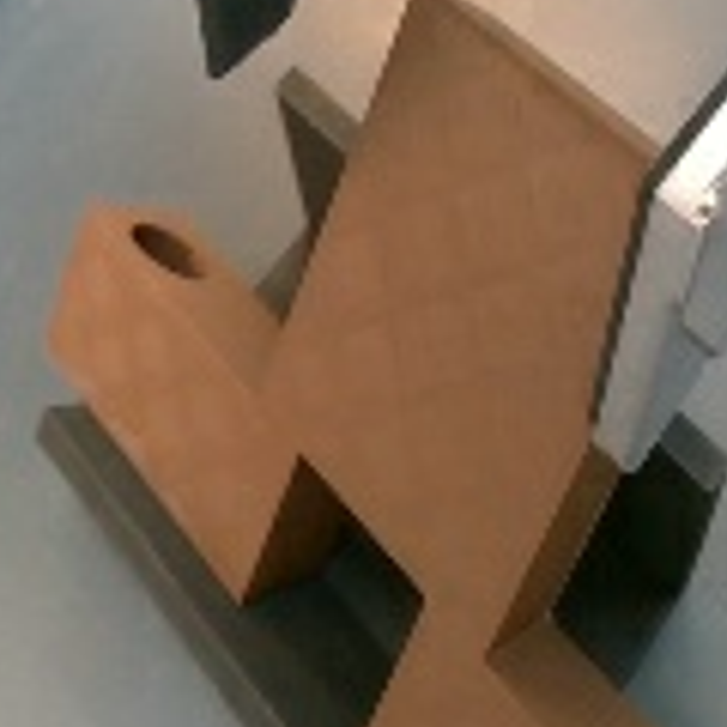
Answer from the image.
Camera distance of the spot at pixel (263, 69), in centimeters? Close to 29.3 cm.
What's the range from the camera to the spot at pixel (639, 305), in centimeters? It's 11.7 cm away.
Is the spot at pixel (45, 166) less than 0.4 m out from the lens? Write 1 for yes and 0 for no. 1
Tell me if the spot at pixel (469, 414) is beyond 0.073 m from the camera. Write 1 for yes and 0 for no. 1
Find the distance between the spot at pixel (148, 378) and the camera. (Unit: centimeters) 20.7 cm from the camera.
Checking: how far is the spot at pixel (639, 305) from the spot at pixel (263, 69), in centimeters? Roughly 19.7 cm.
